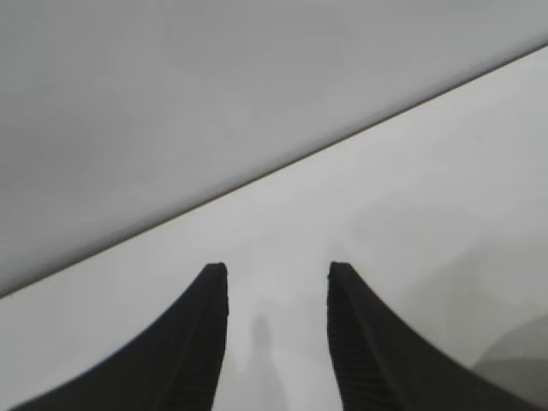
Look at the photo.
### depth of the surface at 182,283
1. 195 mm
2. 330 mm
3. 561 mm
2. 330 mm

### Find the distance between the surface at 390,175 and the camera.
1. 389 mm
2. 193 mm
1. 389 mm

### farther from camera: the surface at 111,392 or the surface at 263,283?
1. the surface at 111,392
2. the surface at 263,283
2. the surface at 263,283

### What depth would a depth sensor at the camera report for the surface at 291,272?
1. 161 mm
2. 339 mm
2. 339 mm

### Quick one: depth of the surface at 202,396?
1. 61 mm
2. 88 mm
2. 88 mm

